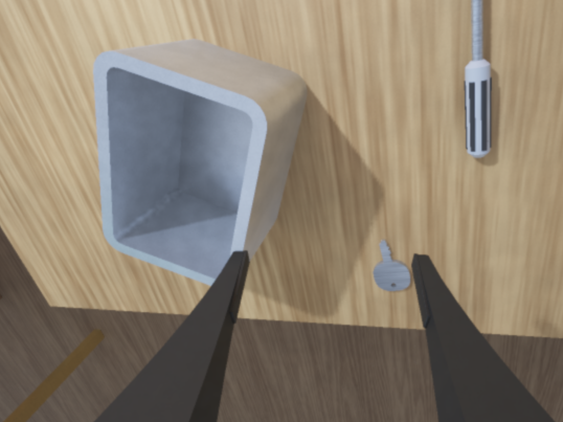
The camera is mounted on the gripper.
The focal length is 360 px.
**you're the gripper. is the spot at pixel (117, 207) less than 7 cm from your fingertips?**
No.

**Should the hand be moved left or right to match up with the bin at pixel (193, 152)?**
Left.

**What left-right shift would put the TCP in line with the key? Give it in centimeters.**
Right by 4.7 cm.

**For the next grasp on the spot at pixel (525, 328), shift left or shift right?**
Right.

**In this picture, how far from the camera is the screwdriver? Give it in centimeters.**
Around 19.2 cm.

**is the screwdriver left of the jaws**
No.

**In the approach direction, what's the distance between the fingertips and the key? Give it in centimeters.**
Around 7.9 cm.

